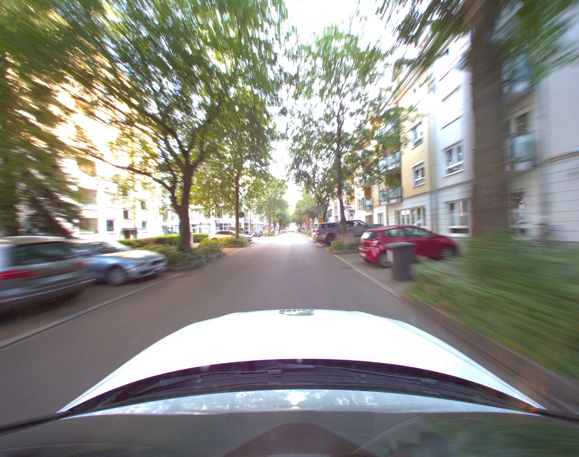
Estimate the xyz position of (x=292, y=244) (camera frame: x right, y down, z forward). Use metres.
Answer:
(-0.12, 1.58, 19.99)

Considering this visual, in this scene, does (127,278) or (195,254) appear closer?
(127,278)

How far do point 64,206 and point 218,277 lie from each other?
516 inches

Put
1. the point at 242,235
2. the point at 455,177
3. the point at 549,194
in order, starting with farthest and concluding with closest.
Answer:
the point at 242,235, the point at 455,177, the point at 549,194

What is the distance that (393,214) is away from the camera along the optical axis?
1938 cm

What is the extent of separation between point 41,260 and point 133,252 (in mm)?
3059

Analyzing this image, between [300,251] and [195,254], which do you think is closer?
[195,254]

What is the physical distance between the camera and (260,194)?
2399cm

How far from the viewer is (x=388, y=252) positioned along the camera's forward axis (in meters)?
6.26

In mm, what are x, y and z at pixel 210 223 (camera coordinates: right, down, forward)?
(-17537, -770, 45667)

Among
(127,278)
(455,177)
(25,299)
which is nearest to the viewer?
(25,299)

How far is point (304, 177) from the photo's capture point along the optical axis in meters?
12.5

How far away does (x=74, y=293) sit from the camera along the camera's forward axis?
493 centimetres

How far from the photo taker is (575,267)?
2762 mm

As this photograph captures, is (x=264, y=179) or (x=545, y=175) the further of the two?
(x=264, y=179)

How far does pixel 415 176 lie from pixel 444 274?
1405 centimetres

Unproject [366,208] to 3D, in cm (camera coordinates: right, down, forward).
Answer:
(828, -214, 2443)

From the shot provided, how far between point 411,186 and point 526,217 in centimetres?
837

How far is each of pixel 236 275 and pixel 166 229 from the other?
44.2 m

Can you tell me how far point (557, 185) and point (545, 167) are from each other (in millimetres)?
766

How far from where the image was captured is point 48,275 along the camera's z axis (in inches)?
175

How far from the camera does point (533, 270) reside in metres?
2.72

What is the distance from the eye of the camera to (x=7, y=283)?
155 inches
